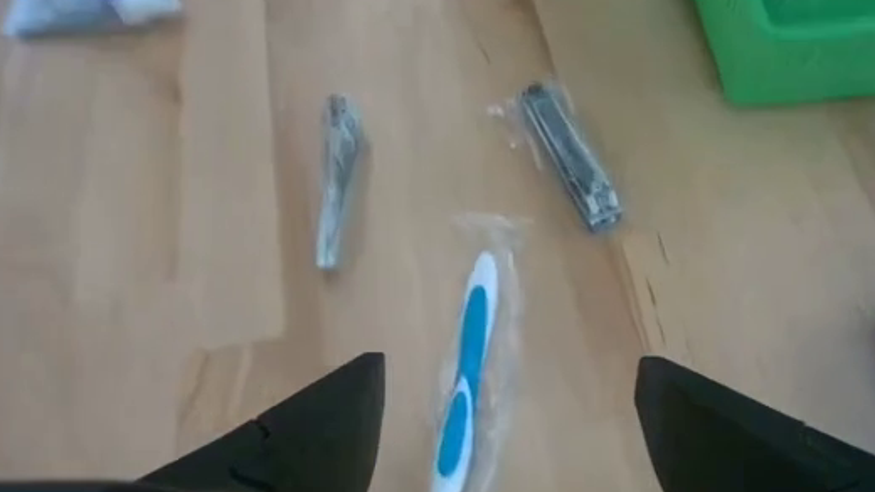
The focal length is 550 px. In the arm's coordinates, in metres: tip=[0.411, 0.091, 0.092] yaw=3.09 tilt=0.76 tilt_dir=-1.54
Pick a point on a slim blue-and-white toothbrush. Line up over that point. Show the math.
Slim blue-and-white toothbrush: pixel (461, 408)
Going straight down, the gripper lands at: (519, 435)
Error right in the picture: about -0.020 m
Error up in the picture: about 0.009 m
Picture right, in the arm's axes = (cos(yaw), sin(yaw)) = (cos(3.09), sin(3.09)) = (-0.999, 0.052)
Picture up, in the arm's axes = (-sin(yaw), cos(yaw)) = (-0.052, -0.999)
Move = error right * picture right + error up * picture up = -0.020 * (-0.999, 0.052) + 0.009 * (-0.052, -0.999) = (0.020, -0.010) m
Goal = tip + move = (0.411, 0.091) + (0.020, -0.010) = (0.431, 0.081) m
Length of the move = sqrt(0.020^2 + (-0.010)^2) = 0.022 m
Already lined up (within 0.02 m)? 0.022 >= 0.02, so no
